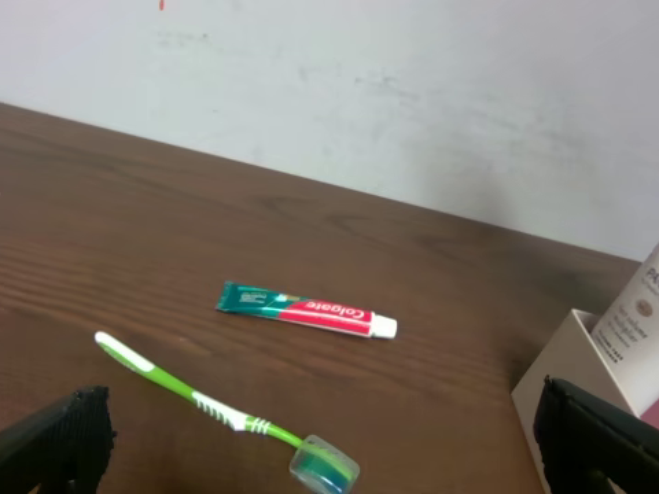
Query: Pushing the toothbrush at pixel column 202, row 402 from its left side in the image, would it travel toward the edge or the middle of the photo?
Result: The middle
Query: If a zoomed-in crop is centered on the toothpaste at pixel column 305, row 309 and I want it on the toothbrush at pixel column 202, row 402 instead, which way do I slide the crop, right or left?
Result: Left
